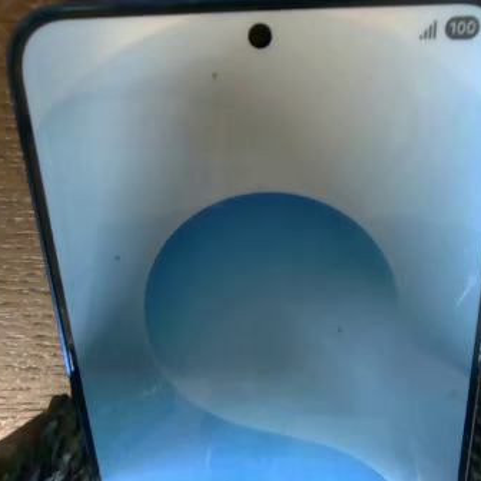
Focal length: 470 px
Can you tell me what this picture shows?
A dark-edged smartphone with a blue and pale grey wallpaper on its screen, with a brown, grained surface visible beside it.

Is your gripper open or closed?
Can't tell from this view

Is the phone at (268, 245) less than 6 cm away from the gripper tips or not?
yep

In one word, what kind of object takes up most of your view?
Phone

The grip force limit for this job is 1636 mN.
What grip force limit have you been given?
The grip force limit is 1636 mN.

